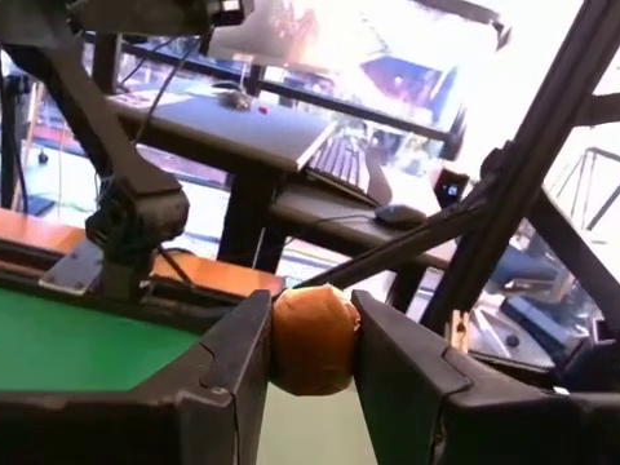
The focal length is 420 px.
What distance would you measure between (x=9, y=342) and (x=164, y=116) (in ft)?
1.55

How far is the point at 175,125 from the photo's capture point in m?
0.71

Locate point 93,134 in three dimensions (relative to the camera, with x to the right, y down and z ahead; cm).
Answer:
(-21.8, -9.8, 40.4)

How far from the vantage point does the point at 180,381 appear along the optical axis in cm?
5.9

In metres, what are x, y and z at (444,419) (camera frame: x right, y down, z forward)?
(0.020, 0.028, 0.063)

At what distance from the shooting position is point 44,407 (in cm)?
3.2

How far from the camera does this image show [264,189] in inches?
28.59

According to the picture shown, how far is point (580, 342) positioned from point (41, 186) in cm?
254.1

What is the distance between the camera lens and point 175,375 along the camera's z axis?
61 mm

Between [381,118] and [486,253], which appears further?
[381,118]

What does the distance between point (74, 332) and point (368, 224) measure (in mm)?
517

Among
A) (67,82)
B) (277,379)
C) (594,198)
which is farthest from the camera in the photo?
(594,198)

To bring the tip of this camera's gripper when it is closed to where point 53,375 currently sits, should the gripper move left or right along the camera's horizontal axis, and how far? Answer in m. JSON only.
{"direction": "left", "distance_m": 0.230}

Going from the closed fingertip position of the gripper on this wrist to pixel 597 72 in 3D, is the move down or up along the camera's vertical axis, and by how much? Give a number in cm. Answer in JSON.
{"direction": "up", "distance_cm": 15.5}

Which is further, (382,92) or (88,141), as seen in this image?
(382,92)

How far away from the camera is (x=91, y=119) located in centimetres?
40.3

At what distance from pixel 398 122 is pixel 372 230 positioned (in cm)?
272.4

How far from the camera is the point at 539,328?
230.0cm

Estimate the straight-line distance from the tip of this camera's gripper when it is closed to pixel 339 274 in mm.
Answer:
336

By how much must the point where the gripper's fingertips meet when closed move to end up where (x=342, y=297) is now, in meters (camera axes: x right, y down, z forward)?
(0.007, -0.005, -0.009)

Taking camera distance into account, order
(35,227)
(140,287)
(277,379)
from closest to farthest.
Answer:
(277,379), (140,287), (35,227)

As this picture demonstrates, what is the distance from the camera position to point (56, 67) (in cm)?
38.6

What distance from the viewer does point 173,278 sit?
1.672ft

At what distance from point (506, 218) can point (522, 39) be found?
3.16 metres

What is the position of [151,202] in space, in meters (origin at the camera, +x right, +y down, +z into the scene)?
(-0.158, -0.030, 0.405)

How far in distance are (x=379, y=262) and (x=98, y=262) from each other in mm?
332
